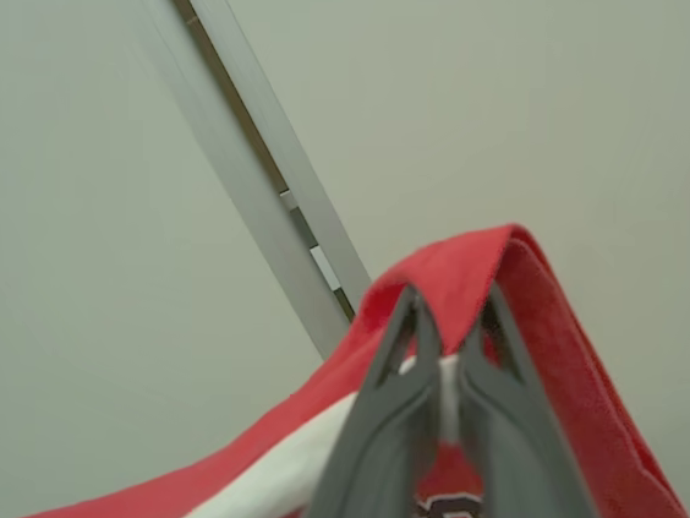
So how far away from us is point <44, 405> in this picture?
about 716 mm
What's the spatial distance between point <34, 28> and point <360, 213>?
about 348 mm
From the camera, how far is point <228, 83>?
about 558 mm
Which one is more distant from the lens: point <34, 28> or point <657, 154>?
point <34, 28>
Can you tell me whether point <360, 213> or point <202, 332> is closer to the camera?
point <360, 213>
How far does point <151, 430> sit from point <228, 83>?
about 376 mm
